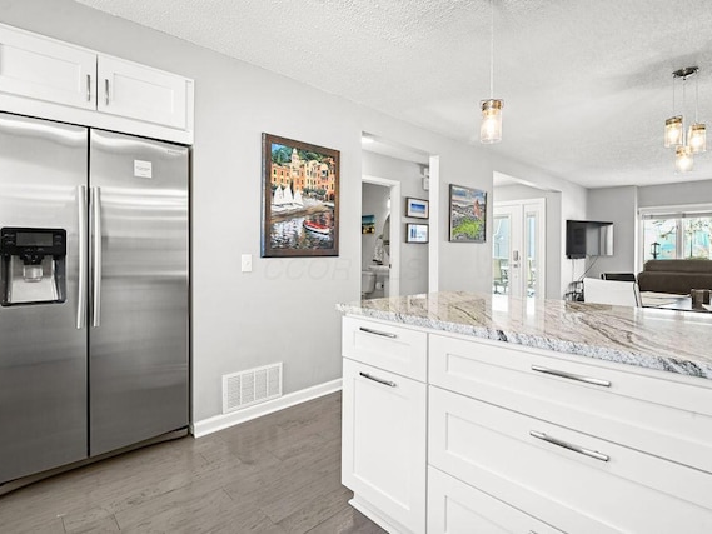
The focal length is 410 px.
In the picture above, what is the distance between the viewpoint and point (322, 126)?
3.31m

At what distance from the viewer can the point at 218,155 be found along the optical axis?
267 centimetres

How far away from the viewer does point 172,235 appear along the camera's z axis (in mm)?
2396

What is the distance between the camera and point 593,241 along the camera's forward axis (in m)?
7.85

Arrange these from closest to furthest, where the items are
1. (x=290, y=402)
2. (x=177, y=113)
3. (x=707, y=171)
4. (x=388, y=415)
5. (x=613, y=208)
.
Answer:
(x=388, y=415) → (x=177, y=113) → (x=290, y=402) → (x=707, y=171) → (x=613, y=208)

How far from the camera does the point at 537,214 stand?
787 cm

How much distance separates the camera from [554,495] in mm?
1194

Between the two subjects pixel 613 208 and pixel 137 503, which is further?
pixel 613 208

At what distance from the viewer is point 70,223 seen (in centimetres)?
201

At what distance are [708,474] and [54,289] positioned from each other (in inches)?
100

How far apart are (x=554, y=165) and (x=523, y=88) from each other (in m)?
3.40

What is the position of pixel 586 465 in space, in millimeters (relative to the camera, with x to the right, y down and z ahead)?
(616, 534, 1129)

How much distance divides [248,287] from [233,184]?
707 millimetres

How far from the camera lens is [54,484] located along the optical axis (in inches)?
78.1

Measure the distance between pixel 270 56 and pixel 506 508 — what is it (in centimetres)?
282

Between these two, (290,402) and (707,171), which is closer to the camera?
(290,402)

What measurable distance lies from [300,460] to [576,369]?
1.65 metres

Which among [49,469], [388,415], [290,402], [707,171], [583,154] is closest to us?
[388,415]

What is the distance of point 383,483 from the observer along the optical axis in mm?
1671

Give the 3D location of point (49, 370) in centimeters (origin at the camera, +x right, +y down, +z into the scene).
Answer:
(-151, 51, 197)

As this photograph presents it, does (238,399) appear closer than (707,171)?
Yes

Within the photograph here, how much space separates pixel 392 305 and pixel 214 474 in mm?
1298

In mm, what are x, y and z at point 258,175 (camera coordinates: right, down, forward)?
(-690, -642, 2873)
